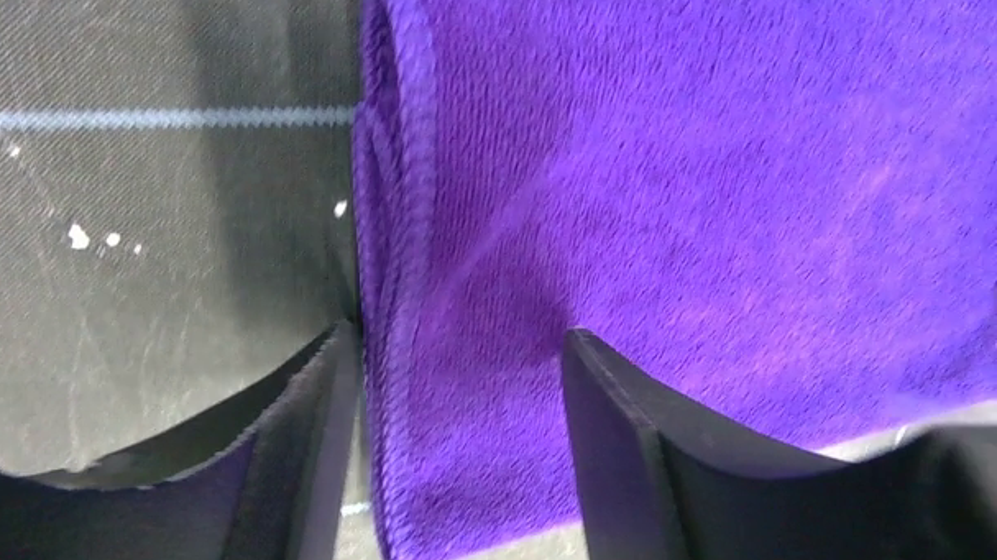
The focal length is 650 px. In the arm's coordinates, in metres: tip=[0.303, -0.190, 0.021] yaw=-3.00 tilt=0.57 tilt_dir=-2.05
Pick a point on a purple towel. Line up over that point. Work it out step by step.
Purple towel: at (725, 168)
Spot straight below the gripper: (458, 341)
Error right in the image: about 0.067 m
Error up in the image: about 0.036 m
Image right, in the arm's axes = (cos(yaw), sin(yaw)) = (cos(-3.00), sin(-3.00)) = (-0.990, -0.141)
Image up, in the arm's axes = (-sin(yaw), cos(yaw)) = (0.141, -0.990)
Move = error right * image right + error up * image up = 0.067 * (-0.990, -0.141) + 0.036 * (0.141, -0.990) = (-0.061, -0.045) m
Target = tip + move = (0.303, -0.190) + (-0.061, -0.045) = (0.242, -0.235) m
Distance to move = sqrt((-0.061)^2 + (-0.045)^2) = 0.076 m
Lined up already (within 0.02 m)? 0.076 >= 0.02, so no
